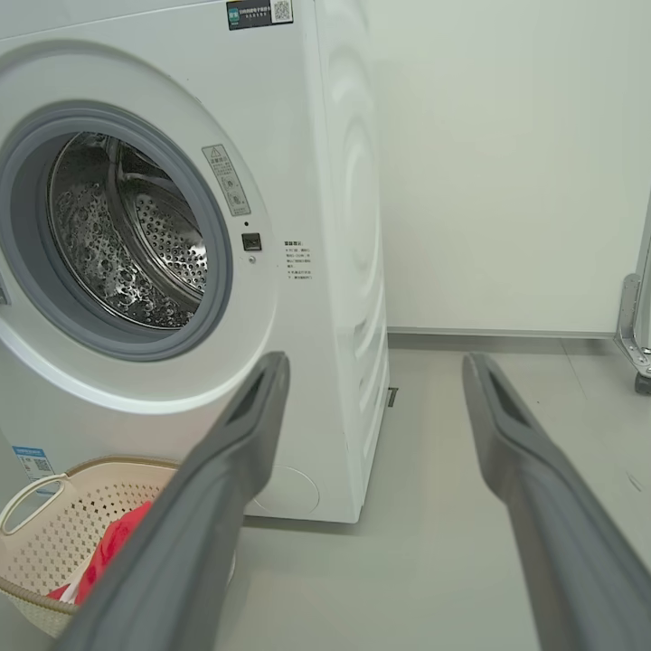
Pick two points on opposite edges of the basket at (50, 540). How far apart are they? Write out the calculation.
Real size ≈ 22.4 cm
Edge pixels: (9, 599), (112, 455)
Apparent size = sqrt((112 - 9)^2 + (599 - 455)^2) = 177 px
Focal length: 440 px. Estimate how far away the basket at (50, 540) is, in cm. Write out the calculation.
Distance = focal length * real size / apparent size = 440 * 22.4 / 177 = 55.7 cm
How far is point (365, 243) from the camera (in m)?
0.69
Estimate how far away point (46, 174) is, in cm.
57.9
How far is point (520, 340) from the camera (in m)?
1.25
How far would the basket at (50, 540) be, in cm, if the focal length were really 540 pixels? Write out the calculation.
Distance = focal length * real size / apparent size = 540 * 22.4 / 177 = 68.3 cm
